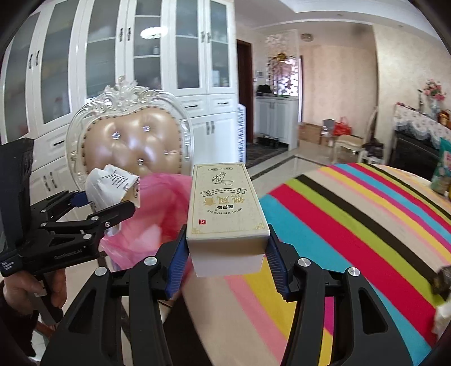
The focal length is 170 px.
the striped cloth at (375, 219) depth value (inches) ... 11
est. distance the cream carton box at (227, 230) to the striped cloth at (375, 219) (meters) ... 0.37
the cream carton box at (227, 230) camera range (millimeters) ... 101
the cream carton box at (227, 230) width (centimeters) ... 5
